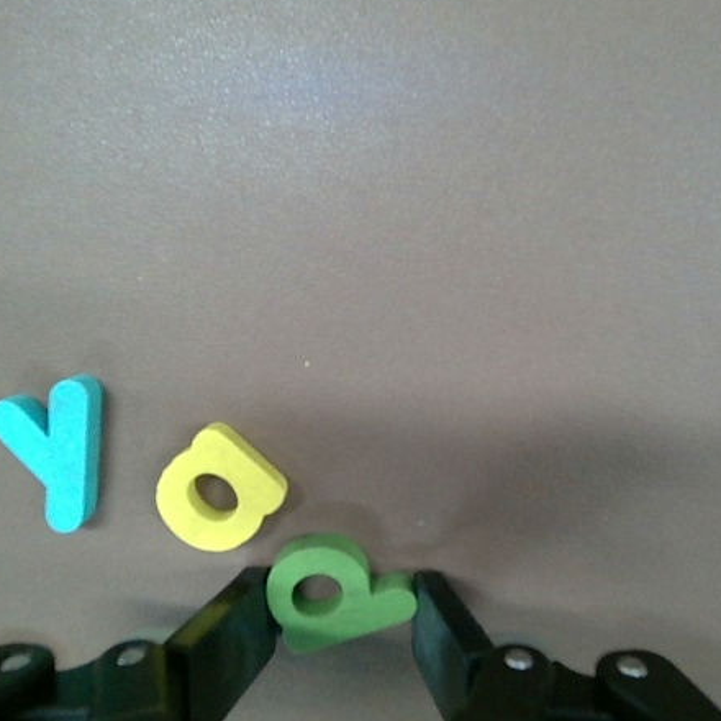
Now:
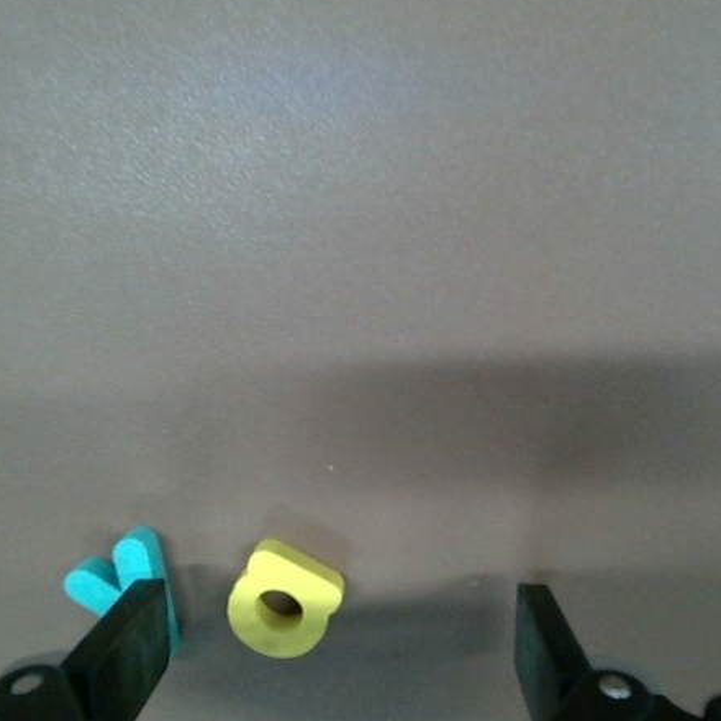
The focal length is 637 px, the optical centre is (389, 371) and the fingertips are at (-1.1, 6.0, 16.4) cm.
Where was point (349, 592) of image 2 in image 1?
[289, 500]
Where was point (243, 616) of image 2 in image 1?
[172, 495]
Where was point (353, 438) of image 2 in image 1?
[338, 339]
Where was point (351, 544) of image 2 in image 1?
[303, 452]
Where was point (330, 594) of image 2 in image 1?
[271, 492]
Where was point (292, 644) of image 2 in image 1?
[217, 537]
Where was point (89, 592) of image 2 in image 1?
[13, 429]
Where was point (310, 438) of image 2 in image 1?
[292, 331]
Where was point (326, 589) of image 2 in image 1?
[269, 487]
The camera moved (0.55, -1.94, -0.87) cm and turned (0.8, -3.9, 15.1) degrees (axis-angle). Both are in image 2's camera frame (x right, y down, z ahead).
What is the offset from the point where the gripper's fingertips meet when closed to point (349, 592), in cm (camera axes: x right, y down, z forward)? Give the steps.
Match in image 1: (289, 500)
Lens distortion: small
With the camera's turn undone = (289, 500) rotated by (-0.8, 3.9, -15.1) degrees = (370, 524)
Shift in y = 524 - 592 = -68 px
Pixels from centre = 524 - 371 = 153 px
Depth = (focal length × move down - pixels from centre × move ahead) / shift = (637 × (-1.94) - 153 × (-0.87)) / (-68) = (-1235.78 - (-133.11)) / (-68) = -1102.67 / (-68) = 16.2 cm
Right of the camera = (x - centre x) × depth / focal length = (349 - 389) × 16.2 / 637 = -1.0 cm
Down from the camera = (y - centre y) × depth / focal length = (592 - 371) × 16.2 / 637 = 5.6 cm
Offset = (right, down, depth) - fingertips = (-1.0, 5.6, 16.2) - (-1.1, 6.0, 16.4) = (0.1, -0.4, -0.2) cm
Would the fingertips close on that exact spot? yes
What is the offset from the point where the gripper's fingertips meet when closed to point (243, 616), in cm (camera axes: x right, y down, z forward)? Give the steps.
Match in image 1: (172, 495)
Lens distortion: small
With the camera's turn undone = (172, 495) rotated by (-0.8, 3.9, -15.1) degrees = (258, 548)
Shift in y = 548 - 616 = -68 px
Pixels from centre = 548 - 371 = 177 px
Depth = (focal length × move down - pixels from centre × move ahead) / shift = (637 × (-1.94) - 177 × (-0.87)) / (-68) = (-1235.78 - (-153.99)) / (-68) = -1081.79 / (-68) = 15.9 cm
Right of the camera = (x - centre x) × depth / focal length = (243 - 389) × 15.9 / 637 = -3.6 cm
Down from the camera = (y - centre y) × depth / focal length = (616 - 371) × 15.9 / 637 = 6.1 cm
Offset = (right, down, depth) - fingertips = (-3.6, 6.1, 15.9) - (-1.1, 6.0, 16.4) = (-2.5, 0.1, -0.5) cm
Would the fingertips close on that exact spot? maybe
